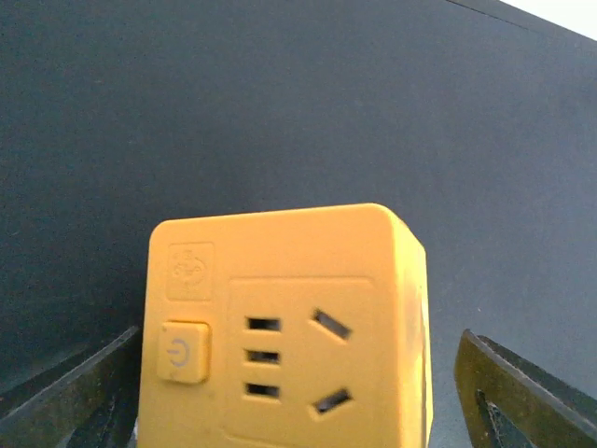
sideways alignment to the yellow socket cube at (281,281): 0.4 centimetres to the left.
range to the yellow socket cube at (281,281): 7.2 centimetres.
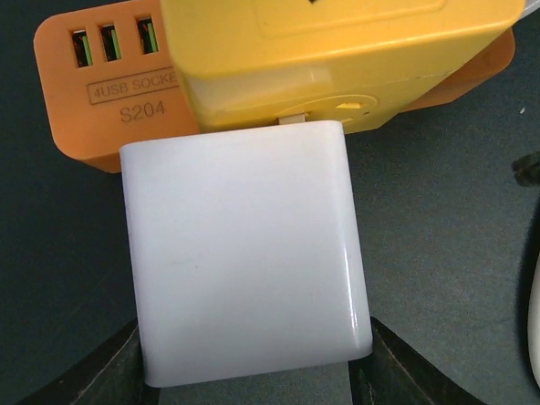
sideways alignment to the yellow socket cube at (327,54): 1.1 centimetres to the right.
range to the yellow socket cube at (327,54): 5.5 centimetres.
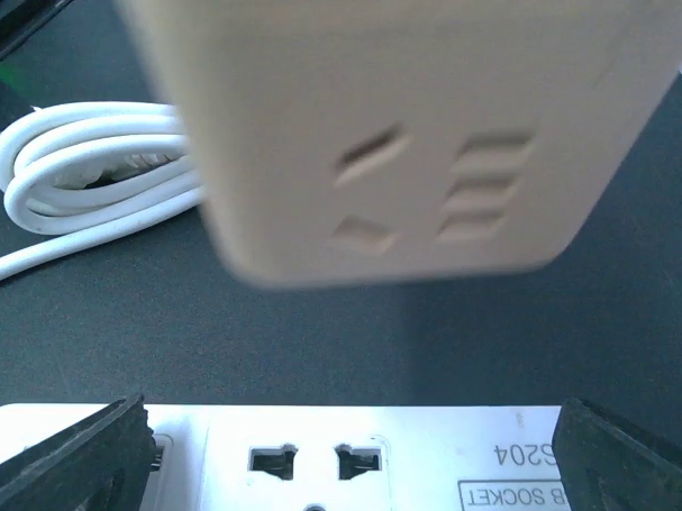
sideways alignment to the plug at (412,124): 0.4 centimetres to the right.
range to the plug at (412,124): 4.1 centimetres.
